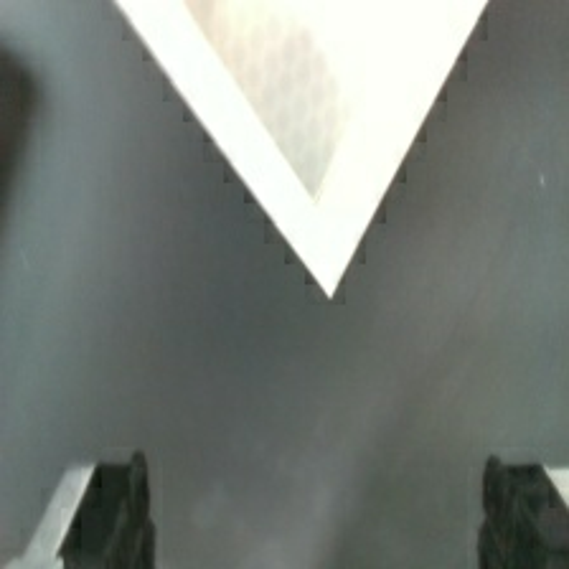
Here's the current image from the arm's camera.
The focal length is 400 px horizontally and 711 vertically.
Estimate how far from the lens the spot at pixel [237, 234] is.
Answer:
That's 15.5 cm.
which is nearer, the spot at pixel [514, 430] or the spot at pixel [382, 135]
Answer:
It's the spot at pixel [382, 135].
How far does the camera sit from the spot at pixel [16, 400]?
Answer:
It's roughly 16.3 cm from the lens.
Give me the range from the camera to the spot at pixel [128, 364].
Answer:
About 16.3 cm from the camera.
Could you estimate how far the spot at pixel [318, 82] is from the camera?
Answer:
About 14.4 cm from the camera.
